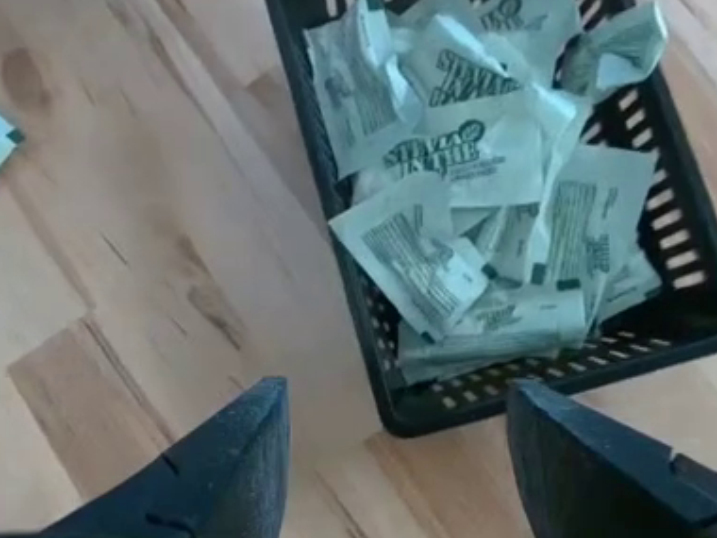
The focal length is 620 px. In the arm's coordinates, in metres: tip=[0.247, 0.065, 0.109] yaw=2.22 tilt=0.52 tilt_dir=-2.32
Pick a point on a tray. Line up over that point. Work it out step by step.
Tray: pixel (383, 408)
Going straight down, the gripper lands at: (408, 394)
Error right in the image ≈ -0.007 m
Error up in the image ≈ -0.005 m
Image right, in the arm's axes = (cos(yaw), sin(yaw)) = (cos(2.22), sin(2.22)) = (-0.605, 0.797)
Image up, in the arm's axes = (-sin(yaw), cos(yaw)) = (-0.797, -0.605)
Move = error right × image right + error up × image up = -0.007 × (-0.605, 0.797) + (-0.005) × (-0.797, -0.605) = (0.008, -0.003) m
Goal = tip + move = (0.247, 0.065) + (0.008, -0.003) = (0.255, 0.062) m
Length of the move = √(0.008² + (-0.003)²) = 0.009 m
Lined up already (within 0.02 m)? 0.009 < 0.02, so yes
